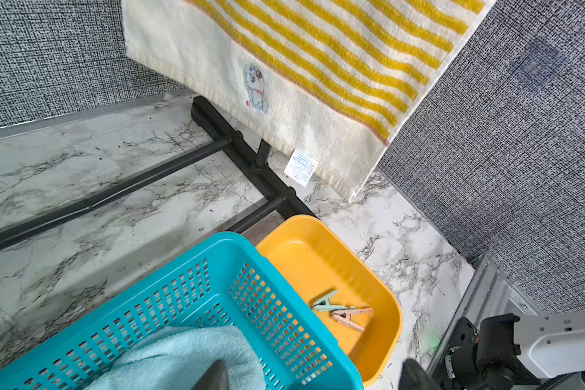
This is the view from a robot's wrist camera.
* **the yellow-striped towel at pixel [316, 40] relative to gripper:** right by 0.006 metres, up by 0.100 metres, forward by 0.256 metres
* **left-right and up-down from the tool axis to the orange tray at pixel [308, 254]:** left by 0.003 metres, down by 0.211 metres
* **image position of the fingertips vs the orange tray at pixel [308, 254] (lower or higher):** lower
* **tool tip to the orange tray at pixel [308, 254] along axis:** 0.363 metres
